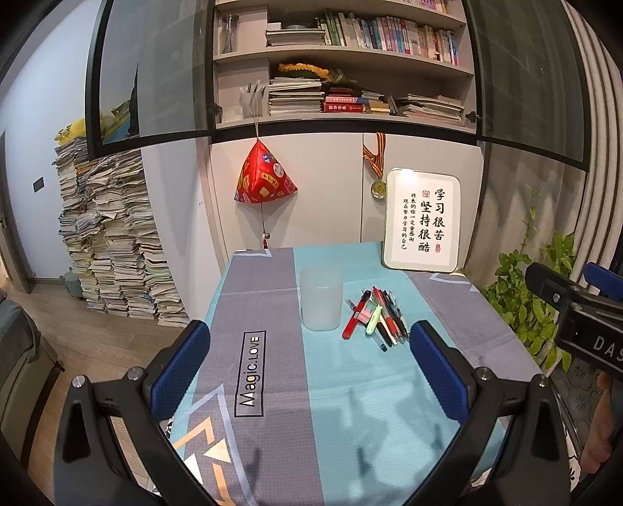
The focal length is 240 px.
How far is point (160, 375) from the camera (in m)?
0.06
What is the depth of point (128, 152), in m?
0.69
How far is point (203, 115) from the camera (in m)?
0.64
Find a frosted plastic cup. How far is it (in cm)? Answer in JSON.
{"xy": [321, 298], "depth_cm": 35.9}
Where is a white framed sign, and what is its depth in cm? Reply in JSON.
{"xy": [423, 222], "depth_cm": 52.9}
